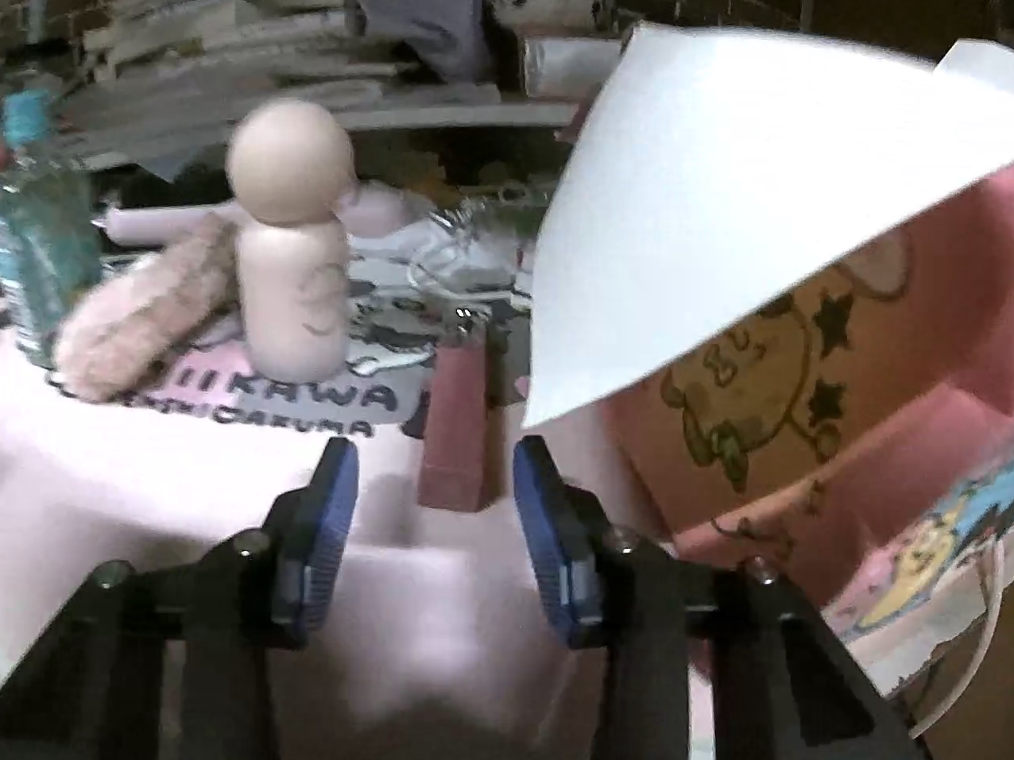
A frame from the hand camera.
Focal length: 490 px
### Locate any box and estimate the distance from the camera (cm).
(835,389), 7.6 cm

### Locate the plush and estimate the distance from the camera (cm).
(144,318), 14.4 cm

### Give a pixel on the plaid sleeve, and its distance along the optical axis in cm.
no plaid sleeve visible

### Is a bottle visible? Answer yes or no.
yes

